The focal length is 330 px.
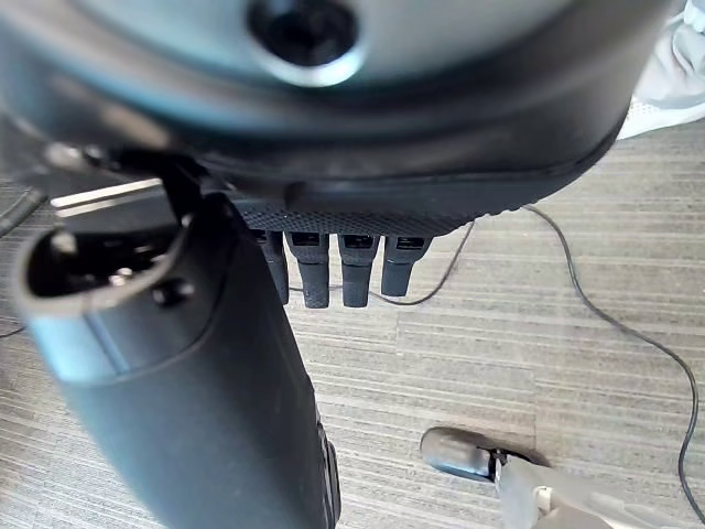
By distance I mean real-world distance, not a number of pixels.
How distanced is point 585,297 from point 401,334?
34.1cm

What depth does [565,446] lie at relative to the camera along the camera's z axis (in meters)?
0.552

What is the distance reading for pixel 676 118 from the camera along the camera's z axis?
2.043ft

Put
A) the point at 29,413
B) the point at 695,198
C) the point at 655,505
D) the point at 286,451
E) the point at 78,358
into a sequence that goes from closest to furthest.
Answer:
the point at 78,358 < the point at 286,451 < the point at 655,505 < the point at 695,198 < the point at 29,413

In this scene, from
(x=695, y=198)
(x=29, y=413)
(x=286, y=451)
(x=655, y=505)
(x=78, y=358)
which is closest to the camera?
(x=78, y=358)

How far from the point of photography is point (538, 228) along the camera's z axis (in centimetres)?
65.6

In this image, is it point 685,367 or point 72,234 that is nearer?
point 72,234

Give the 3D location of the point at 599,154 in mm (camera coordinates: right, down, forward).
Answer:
(53, -26, 70)

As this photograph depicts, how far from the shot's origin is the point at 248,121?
0.155 feet

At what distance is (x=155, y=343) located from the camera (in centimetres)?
4.7

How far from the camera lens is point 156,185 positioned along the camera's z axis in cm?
4.5

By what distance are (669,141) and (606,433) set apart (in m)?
0.563

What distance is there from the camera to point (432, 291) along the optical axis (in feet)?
2.233

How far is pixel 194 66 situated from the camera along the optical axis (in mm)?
41

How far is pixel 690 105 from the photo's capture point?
0.601m

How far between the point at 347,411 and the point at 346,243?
616 mm

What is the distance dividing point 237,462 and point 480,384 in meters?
0.631

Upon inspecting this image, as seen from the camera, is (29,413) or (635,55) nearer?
(635,55)

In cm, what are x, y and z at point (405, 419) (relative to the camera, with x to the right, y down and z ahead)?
(10.5, 27.1, 63.3)

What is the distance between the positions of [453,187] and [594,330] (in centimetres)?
66.9

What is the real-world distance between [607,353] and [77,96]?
727 millimetres

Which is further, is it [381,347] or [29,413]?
[29,413]

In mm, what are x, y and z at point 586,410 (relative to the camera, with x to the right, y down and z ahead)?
(396, 223, 557)
